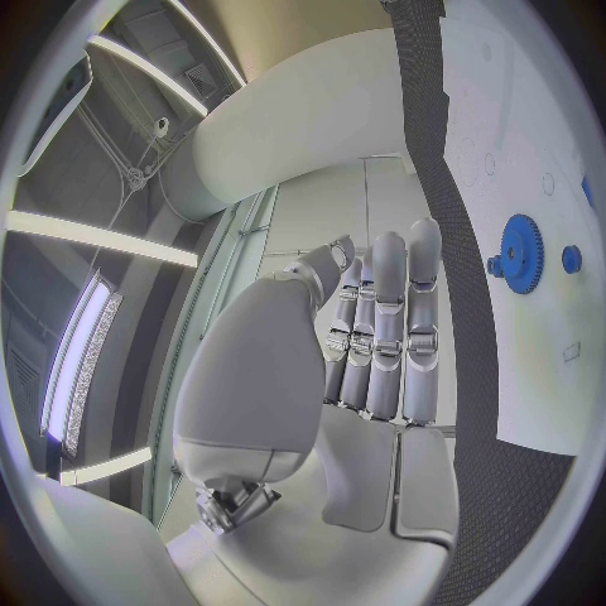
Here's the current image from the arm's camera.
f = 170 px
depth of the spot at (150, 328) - 1.08m
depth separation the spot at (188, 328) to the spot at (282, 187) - 0.31m
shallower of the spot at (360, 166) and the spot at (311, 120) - the spot at (311, 120)
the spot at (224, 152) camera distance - 1.04m
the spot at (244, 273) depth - 1.75m
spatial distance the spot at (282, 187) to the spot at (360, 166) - 0.79m
